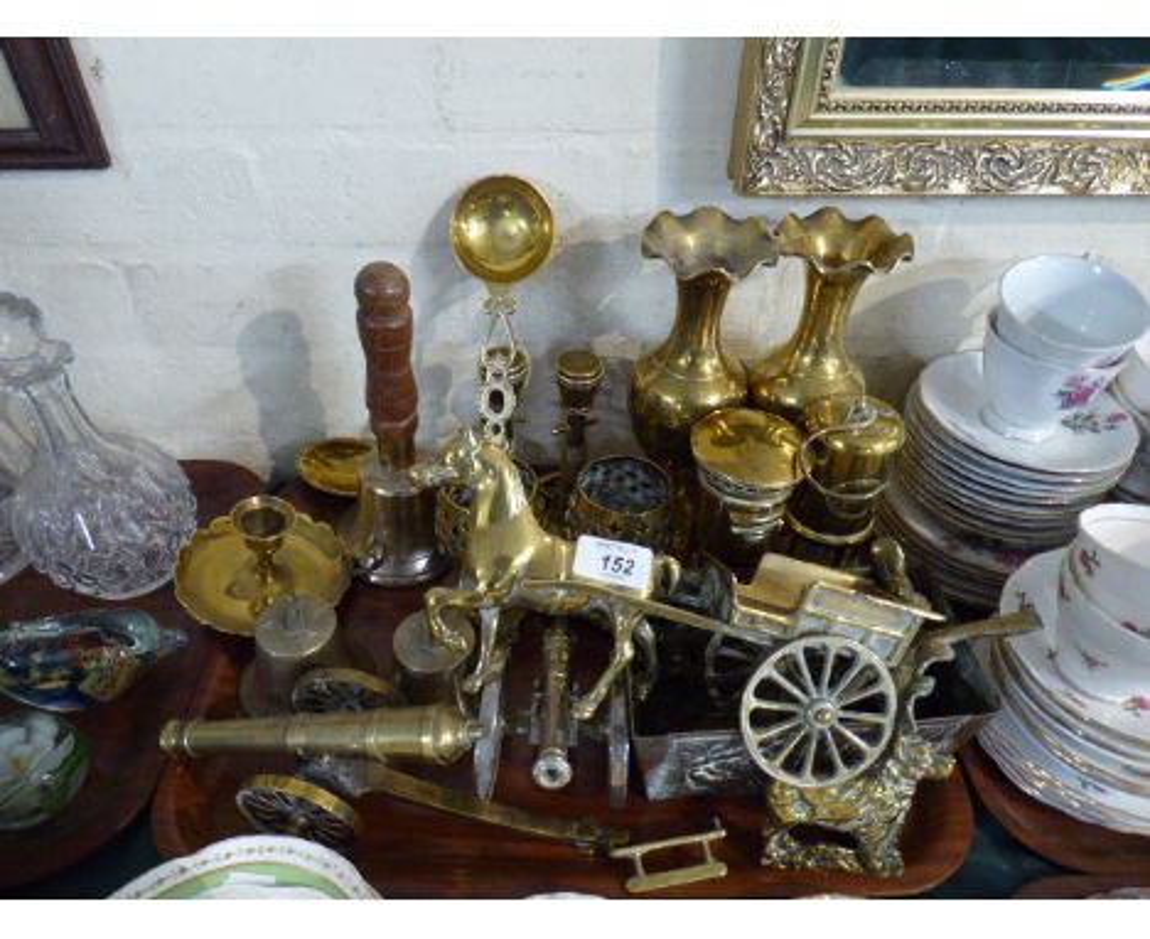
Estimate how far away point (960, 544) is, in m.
0.844
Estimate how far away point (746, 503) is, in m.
0.750
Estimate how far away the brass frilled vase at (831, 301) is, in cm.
80.2
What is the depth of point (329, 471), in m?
0.976
